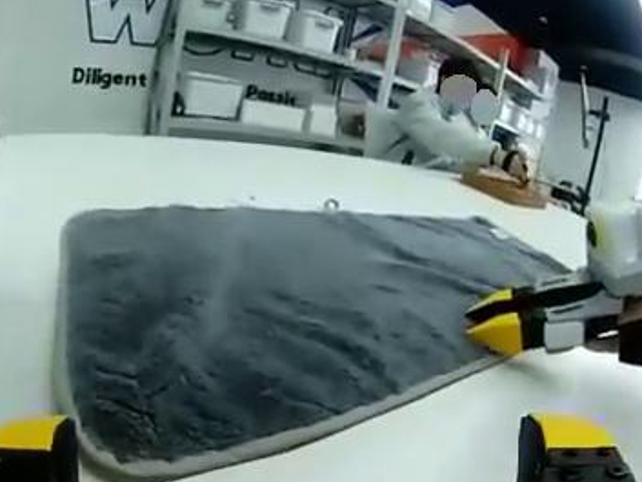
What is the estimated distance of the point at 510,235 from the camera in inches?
27.62

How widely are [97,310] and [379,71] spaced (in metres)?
2.720

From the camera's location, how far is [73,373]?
0.156 m

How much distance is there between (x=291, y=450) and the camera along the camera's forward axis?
0.162 metres

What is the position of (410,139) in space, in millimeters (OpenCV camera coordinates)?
(417, -472, 1714)

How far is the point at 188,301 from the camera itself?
248mm

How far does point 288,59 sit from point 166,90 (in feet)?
4.199

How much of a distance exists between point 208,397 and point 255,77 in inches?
115.39

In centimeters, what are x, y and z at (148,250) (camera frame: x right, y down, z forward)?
(-14.5, 0.7, 30.1)

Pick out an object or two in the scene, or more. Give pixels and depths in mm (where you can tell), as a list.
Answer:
- grey fluffy towel (270,313): 260 mm
- person (446,117)

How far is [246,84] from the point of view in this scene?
272.9 centimetres

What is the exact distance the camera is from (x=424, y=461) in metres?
0.169

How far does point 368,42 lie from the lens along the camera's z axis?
10.322 feet

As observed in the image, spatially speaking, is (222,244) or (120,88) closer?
(222,244)

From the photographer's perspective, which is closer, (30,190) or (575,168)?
(30,190)

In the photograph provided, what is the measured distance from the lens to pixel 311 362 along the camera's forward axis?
22.1 cm

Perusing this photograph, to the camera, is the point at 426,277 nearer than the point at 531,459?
No

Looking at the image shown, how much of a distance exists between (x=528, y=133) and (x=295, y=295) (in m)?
4.891
